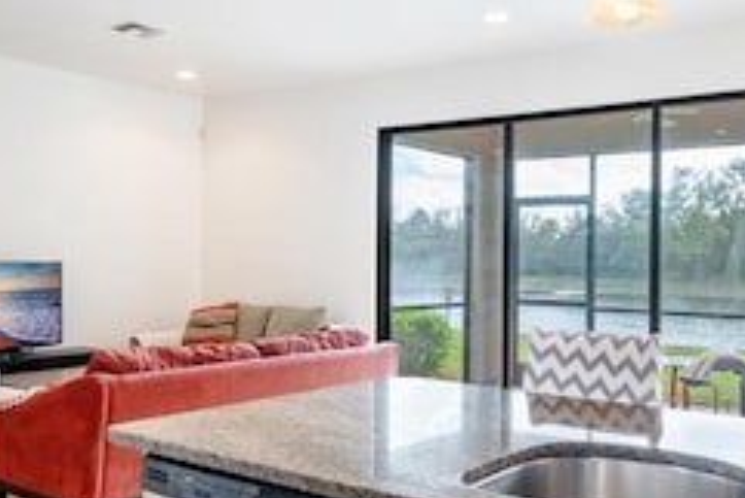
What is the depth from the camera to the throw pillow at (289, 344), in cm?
450.0
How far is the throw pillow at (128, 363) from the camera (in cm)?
368.5
